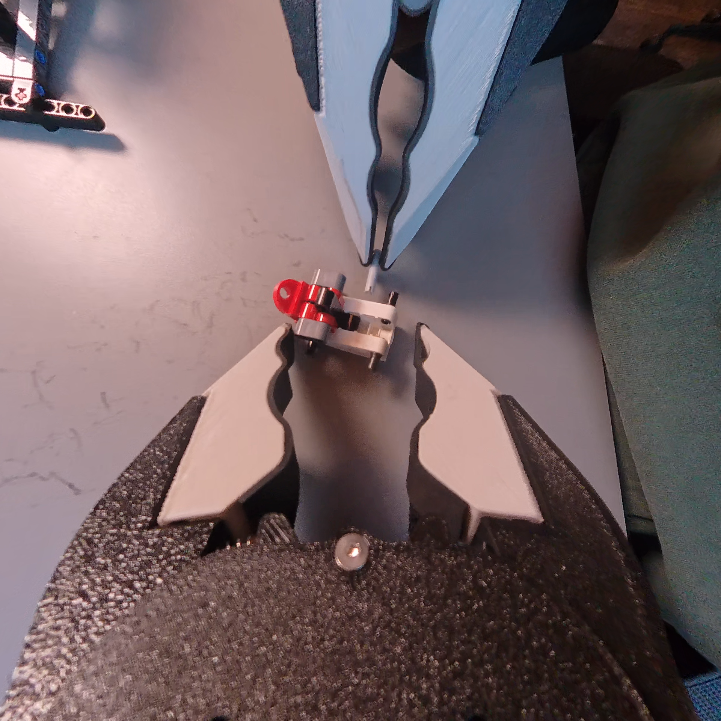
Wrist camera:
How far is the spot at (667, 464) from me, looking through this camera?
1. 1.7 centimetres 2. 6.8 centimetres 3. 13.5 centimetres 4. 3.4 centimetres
3
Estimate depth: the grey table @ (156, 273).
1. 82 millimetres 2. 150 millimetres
2
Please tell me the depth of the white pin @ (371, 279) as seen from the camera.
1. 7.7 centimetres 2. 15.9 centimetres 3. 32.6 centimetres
2
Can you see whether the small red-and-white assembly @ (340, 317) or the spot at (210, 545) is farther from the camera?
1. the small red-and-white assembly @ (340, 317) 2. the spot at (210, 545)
1
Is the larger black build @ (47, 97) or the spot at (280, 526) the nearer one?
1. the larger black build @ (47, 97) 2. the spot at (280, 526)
2
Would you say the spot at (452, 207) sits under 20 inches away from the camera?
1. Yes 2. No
1
